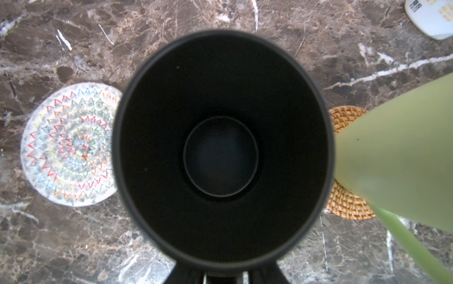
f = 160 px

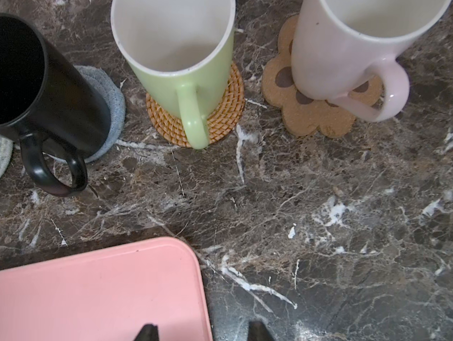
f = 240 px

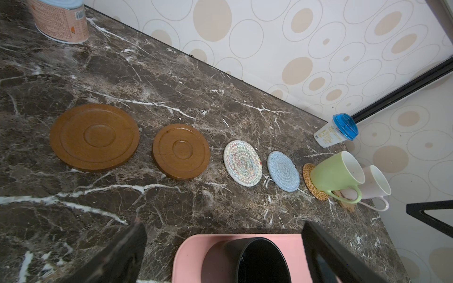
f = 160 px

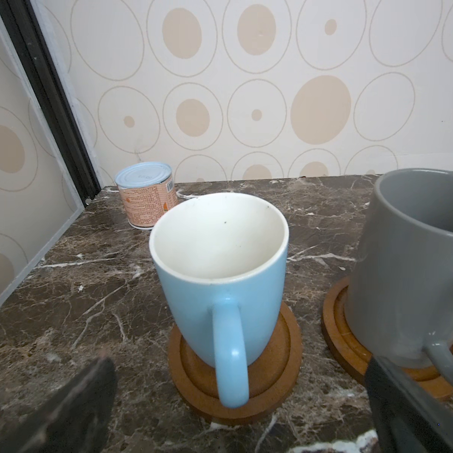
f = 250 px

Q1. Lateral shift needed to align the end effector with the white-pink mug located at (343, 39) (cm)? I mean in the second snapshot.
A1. right by 8.6 cm

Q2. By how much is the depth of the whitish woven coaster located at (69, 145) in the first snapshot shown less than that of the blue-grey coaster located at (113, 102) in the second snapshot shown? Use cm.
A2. 12.0 cm

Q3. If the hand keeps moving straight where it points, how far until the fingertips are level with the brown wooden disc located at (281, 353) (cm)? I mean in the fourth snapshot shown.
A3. 7.3 cm

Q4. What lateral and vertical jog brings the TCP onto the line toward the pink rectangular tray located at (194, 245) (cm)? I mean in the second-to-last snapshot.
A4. left by 4.6 cm / down by 15.2 cm

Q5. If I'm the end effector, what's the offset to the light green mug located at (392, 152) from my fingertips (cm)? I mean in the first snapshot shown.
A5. right by 9.3 cm / up by 4.2 cm / forward by 1.5 cm

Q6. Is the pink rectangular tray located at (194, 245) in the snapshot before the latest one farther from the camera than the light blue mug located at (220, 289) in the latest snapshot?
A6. yes

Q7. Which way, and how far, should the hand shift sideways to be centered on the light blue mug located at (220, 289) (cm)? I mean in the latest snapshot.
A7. left by 1.0 cm

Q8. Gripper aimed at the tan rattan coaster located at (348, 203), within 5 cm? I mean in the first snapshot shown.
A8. no

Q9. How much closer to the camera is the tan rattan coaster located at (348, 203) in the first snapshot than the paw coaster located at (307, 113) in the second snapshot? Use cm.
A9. 9.3 cm

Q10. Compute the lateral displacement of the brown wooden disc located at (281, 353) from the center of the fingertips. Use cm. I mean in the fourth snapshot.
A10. right by 3.1 cm

